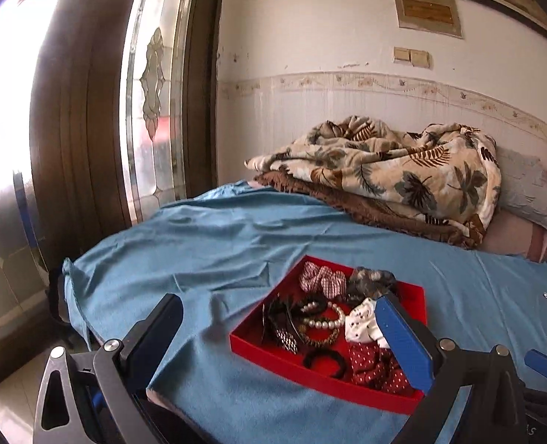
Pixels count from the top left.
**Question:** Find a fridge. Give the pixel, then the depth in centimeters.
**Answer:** Fridge not found.

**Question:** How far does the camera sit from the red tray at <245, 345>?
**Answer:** Approx. 22.8cm.

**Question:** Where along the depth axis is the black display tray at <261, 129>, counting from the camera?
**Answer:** No black display tray in view.

